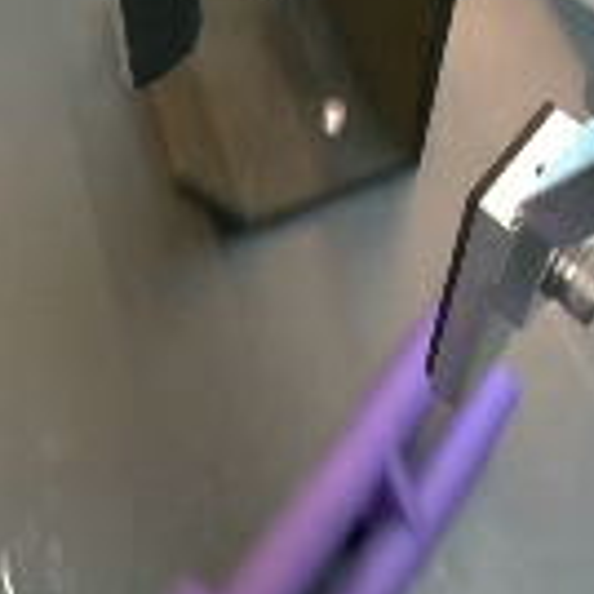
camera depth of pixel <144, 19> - 15 centimeters
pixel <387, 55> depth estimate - 28 centimeters
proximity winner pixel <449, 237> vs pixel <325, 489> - Pixel <325, 489>
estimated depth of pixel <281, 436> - 24 centimeters
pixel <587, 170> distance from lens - 10 centimeters
